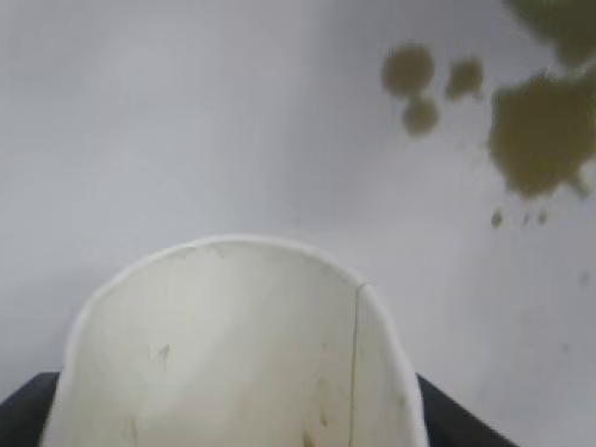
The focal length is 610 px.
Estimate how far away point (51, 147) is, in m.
0.25
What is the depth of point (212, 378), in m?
0.17
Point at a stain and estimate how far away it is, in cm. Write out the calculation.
Position in the image: (546, 134)
Edges: (545, 74), (550, 193)
Size in the image = √((550 - 545)² + (193 - 74)²) = 119 px
Physical size ≈ 3.9 cm
Depth = focal length · physical size / size in the image = 610 · 3.9 / 119 = 20.0 cm
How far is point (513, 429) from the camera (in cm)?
23.5
